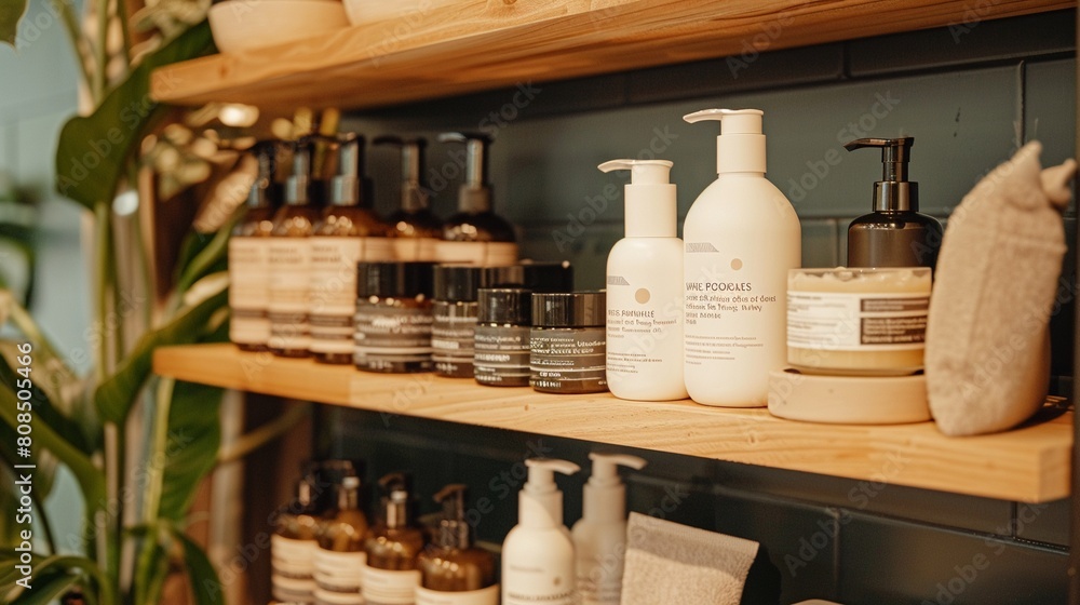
Operator: Is it more than 2000 mm from the camera to the tall white pump bottle at <737, 269>?
Robot: No.
Operator: ok so the small black bottle at <893, 215> and the black jar lid at <530, 277>, which one is further away from the camera in this shot
Robot: black jar lid
Operator: Tell me how far into the scene the small glass container at <858, 320> sits, measured from the camera. (Unit: millimeters) A rough figure will do. Digits only.
Robot: 991
Operator: distance from camera to the dark brown bottle with black cap at <342, 252>? (Unit: millimeters) A rough figure will do. Digits only.
Robot: 1350
Operator: Is the point at <248, 446> further back in the scene than the point at <985, 56>?
Robot: Yes.
